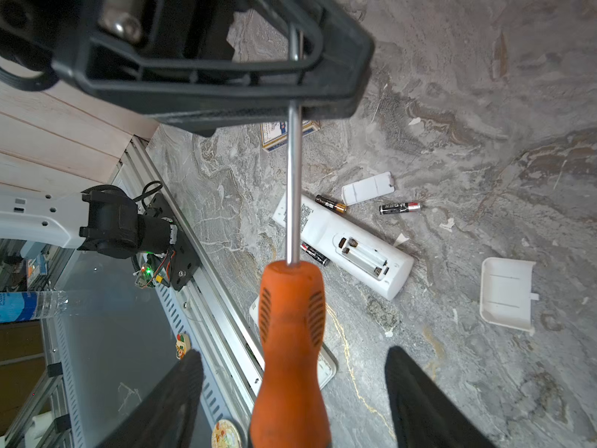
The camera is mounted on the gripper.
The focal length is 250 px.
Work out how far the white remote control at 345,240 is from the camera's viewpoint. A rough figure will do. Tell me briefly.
Looks like 11 inches.

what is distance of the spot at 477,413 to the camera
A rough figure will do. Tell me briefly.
Roughly 9 inches.

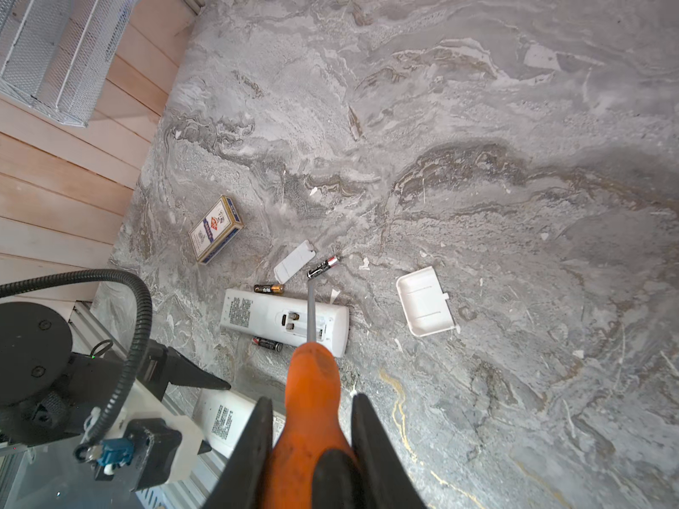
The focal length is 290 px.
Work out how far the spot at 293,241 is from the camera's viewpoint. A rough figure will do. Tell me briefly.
Looks like 14 inches.

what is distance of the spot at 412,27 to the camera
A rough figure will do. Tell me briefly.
Roughly 14 inches.

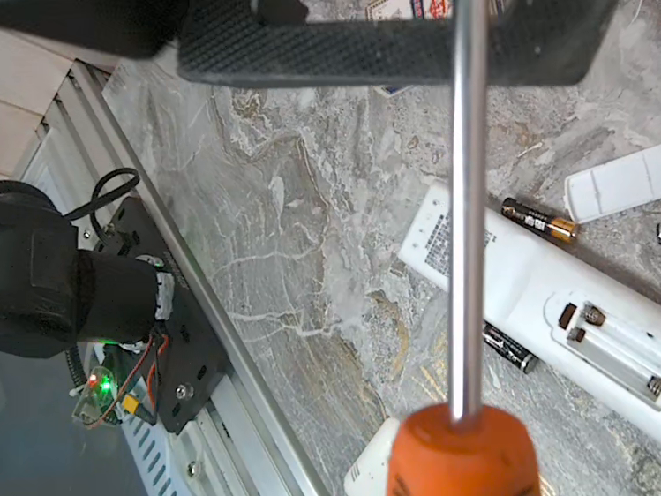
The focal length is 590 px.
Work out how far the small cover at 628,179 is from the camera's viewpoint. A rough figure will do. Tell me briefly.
Looks like 11 inches.

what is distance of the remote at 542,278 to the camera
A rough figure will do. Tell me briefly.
Roughly 11 inches.

